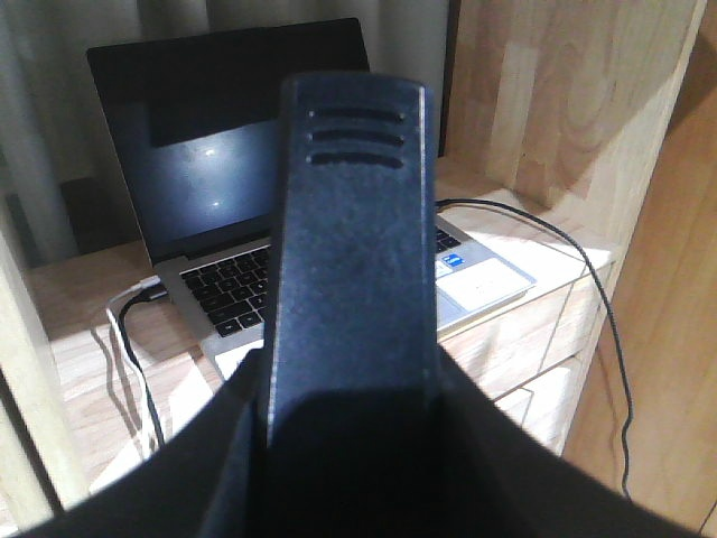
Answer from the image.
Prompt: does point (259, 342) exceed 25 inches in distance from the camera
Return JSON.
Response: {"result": false}

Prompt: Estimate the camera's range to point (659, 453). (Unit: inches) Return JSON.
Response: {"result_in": 29.9}

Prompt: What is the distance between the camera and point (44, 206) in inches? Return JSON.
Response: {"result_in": 25.5}

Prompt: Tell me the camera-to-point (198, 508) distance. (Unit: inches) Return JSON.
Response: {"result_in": 2.5}

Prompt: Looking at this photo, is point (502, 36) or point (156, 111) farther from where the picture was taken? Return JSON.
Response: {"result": "point (502, 36)"}

